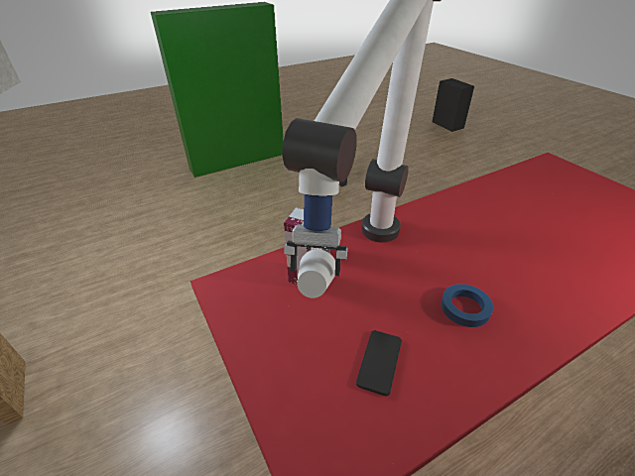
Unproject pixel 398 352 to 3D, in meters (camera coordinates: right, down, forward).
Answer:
(0.174, 0.247, 0.814)

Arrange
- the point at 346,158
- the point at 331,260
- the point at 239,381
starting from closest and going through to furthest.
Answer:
the point at 346,158 → the point at 331,260 → the point at 239,381

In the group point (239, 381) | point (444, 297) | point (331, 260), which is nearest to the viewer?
point (331, 260)

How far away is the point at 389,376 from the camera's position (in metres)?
0.770

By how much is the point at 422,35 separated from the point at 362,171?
1965 mm

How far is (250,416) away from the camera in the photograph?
0.716m

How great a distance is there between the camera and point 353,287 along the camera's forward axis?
0.975m

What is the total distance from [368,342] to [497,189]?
0.825 m

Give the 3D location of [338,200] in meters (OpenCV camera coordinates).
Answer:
(0.142, -0.247, 2.507)

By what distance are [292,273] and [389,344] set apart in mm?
297

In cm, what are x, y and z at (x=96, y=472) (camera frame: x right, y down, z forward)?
(-73.4, 78.0, 125.6)

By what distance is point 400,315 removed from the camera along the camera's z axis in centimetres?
90.1

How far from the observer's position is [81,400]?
57.14 inches

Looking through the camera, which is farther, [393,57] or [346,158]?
[393,57]

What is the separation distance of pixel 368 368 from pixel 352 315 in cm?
14.7

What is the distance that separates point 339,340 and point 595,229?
0.892 meters

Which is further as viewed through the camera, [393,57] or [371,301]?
[371,301]

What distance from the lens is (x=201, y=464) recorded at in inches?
50.09

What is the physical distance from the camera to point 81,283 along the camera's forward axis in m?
1.937

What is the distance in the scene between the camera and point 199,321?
1738 mm

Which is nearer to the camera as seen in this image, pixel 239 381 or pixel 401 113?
pixel 239 381

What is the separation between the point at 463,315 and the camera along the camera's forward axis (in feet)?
2.851

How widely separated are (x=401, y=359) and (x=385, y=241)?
388 mm
